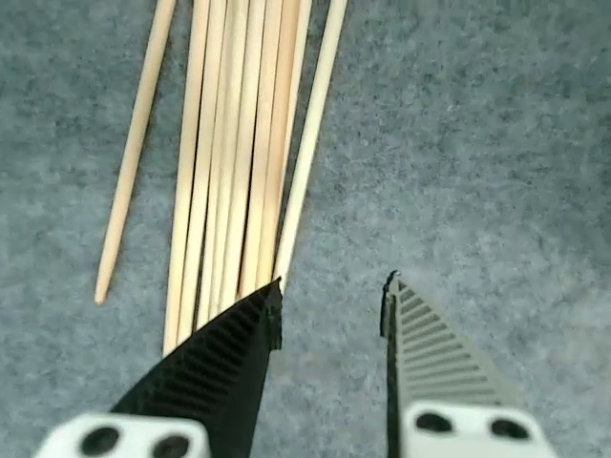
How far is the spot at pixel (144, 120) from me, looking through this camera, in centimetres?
16.3 centimetres.
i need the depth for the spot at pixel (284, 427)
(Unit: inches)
8.1 inches.
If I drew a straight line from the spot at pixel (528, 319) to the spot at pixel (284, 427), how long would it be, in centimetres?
12.0 centimetres.
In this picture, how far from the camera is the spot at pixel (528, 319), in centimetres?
18.1 centimetres.
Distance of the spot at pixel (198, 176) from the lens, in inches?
6.6 inches.
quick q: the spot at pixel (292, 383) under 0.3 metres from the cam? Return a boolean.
True
